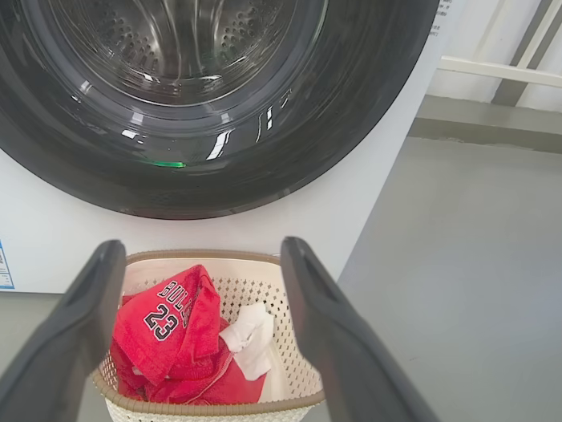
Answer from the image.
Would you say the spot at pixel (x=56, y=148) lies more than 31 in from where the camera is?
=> no
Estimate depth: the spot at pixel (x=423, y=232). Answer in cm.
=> 99.4 cm
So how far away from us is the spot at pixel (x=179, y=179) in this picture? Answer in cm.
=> 45.6 cm
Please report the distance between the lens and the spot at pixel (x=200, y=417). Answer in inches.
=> 15.6 in
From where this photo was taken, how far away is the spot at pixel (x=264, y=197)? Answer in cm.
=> 48.8 cm
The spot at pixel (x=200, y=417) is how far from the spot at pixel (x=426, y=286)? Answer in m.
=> 0.578 m
